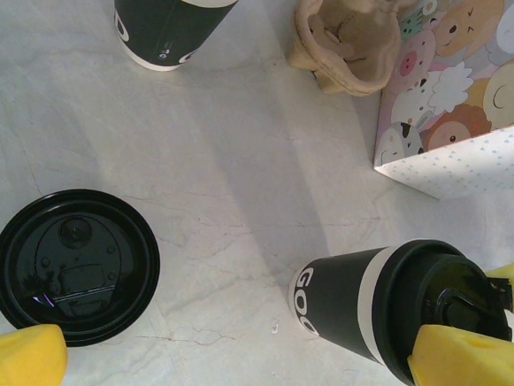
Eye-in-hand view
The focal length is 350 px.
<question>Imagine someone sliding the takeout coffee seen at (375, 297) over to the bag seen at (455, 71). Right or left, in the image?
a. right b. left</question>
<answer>a. right</answer>
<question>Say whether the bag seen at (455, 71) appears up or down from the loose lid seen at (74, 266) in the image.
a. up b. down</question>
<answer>a. up</answer>
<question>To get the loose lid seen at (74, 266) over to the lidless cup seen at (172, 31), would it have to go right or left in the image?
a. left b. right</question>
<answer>b. right</answer>
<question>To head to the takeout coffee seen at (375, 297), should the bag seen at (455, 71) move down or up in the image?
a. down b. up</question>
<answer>a. down</answer>
